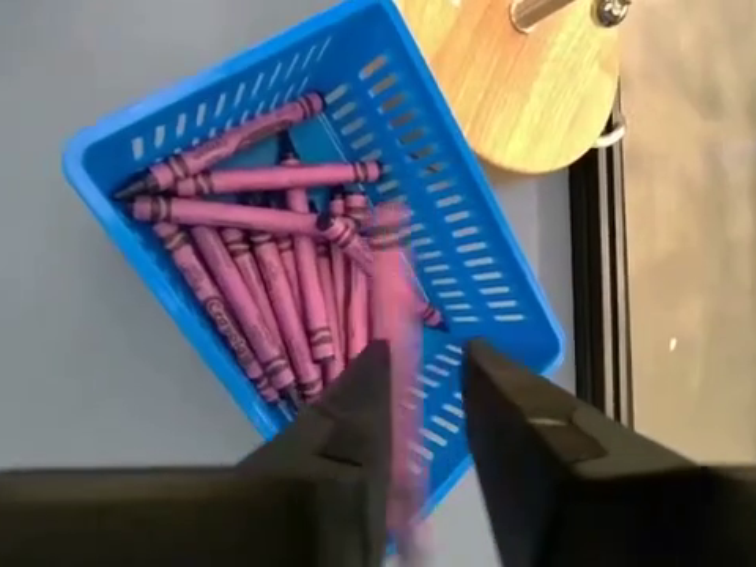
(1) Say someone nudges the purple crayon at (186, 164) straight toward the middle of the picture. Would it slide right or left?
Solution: Right
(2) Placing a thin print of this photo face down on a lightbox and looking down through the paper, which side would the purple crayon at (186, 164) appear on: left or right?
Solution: Right
